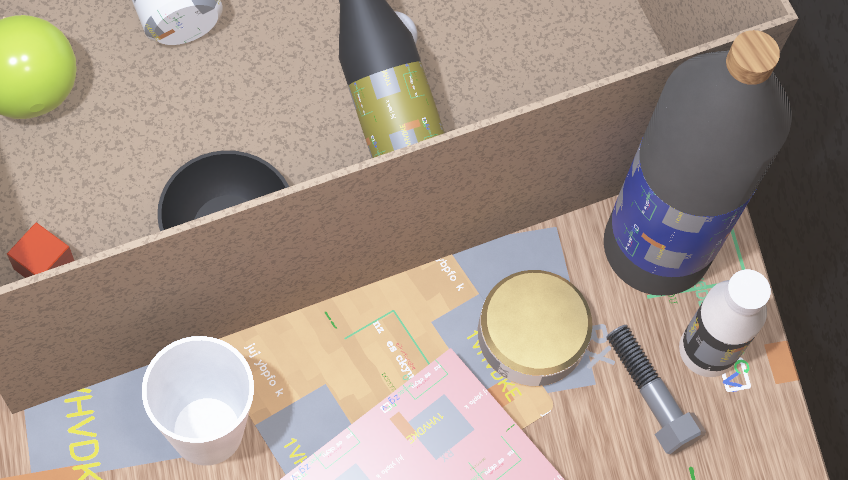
What's the camera depth reading for the can at (534, 327)? Report lengths in feet.
4.0 ft from the camera.
Distance of the bottle at (725, 324) relative to the bolt at (656, 394)? Report lengths in feet.
They're about 0.3 ft apart.
i need the depth for the bottle at (725, 324)
Report lengths in feet.
It's about 3.8 ft away.
How far is the can at (534, 327) from point (487, 463)? Report lengths in feet.
About 0.4 ft.
depth of the cube at (38, 252)
Report lengths in feet.
4.0 ft from the camera.
How far apart are the cube at (38, 252) and point (330, 104) in real space, point to point? Report lengths in feet.
About 0.9 ft.
